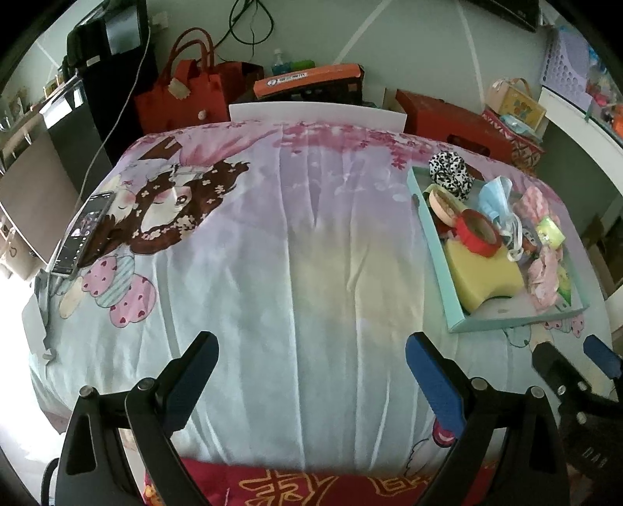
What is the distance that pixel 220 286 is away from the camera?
212 millimetres

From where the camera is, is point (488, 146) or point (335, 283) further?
point (488, 146)

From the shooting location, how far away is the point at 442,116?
438 mm

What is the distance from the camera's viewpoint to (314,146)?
14.28 inches

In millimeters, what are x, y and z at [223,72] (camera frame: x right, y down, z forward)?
(-198, -444, 382)

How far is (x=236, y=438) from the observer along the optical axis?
0.138 meters

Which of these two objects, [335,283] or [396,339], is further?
[335,283]

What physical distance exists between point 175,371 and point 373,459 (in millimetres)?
153

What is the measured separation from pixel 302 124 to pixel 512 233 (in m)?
0.415

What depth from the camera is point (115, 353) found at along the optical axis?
0.547 feet

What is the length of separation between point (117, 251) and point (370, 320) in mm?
310

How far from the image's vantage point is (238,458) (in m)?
0.129

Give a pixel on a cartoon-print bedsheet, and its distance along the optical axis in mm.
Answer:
(296, 249), 237 mm

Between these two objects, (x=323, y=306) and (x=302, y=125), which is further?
(x=302, y=125)

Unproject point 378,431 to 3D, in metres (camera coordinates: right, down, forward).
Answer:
(0.051, 0.122, 0.144)

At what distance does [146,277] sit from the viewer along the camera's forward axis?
0.215 m

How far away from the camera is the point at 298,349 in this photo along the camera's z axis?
182 mm

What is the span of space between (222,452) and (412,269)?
0.237m
